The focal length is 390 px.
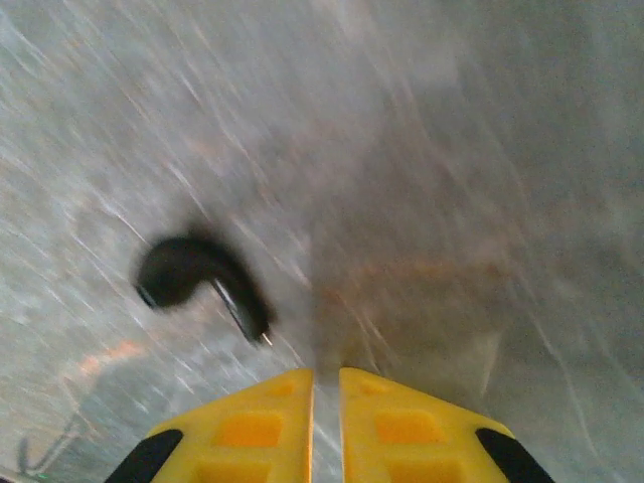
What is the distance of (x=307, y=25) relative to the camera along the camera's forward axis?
0.173 feet

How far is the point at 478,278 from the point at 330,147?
0.032m

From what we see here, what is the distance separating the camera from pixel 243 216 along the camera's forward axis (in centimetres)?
7.6

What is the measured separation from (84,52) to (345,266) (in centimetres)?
6.1

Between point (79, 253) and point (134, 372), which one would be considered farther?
point (134, 372)

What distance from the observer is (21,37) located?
0.240 ft

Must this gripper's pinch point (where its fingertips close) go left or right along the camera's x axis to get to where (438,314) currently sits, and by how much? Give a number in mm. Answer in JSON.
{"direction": "right", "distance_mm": 20}

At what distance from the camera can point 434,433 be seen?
0.068 meters

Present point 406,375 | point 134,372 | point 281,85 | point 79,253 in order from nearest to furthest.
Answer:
point 281,85 < point 406,375 < point 79,253 < point 134,372

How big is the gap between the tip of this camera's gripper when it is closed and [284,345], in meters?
0.014

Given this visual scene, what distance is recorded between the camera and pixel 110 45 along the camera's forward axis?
0.067 meters

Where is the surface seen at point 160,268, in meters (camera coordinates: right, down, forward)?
(-0.032, 0.006, 0.076)

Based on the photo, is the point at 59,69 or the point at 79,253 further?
the point at 79,253

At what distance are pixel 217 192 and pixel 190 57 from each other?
2.4 cm

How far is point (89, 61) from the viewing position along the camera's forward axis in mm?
70

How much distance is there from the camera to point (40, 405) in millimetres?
202

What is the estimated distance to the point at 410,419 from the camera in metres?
0.071

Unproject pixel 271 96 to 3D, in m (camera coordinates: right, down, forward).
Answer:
(-0.008, -0.022, 0.060)

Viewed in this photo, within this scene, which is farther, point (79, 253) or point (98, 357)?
point (98, 357)

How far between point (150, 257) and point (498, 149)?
0.067 m

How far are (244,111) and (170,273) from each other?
3.5cm

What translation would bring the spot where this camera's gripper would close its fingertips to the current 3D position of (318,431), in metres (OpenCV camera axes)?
(-0.002, 0.019, 0.016)

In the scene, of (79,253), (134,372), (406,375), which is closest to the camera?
(406,375)

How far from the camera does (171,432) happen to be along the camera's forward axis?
6.3 centimetres

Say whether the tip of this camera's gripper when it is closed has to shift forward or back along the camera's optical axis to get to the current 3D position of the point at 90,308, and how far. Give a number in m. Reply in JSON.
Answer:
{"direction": "forward", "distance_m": 0.029}

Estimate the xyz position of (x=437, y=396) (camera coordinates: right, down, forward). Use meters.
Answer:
(0.024, 0.034, 0.083)
